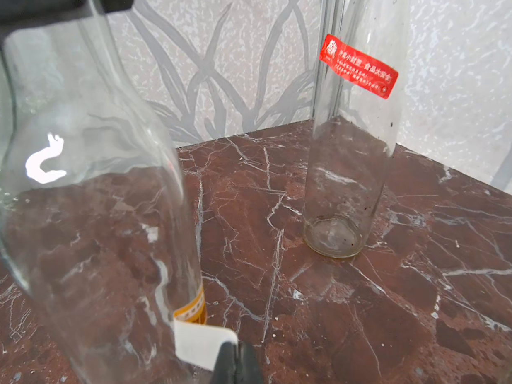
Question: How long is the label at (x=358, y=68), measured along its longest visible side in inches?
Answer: 2.7

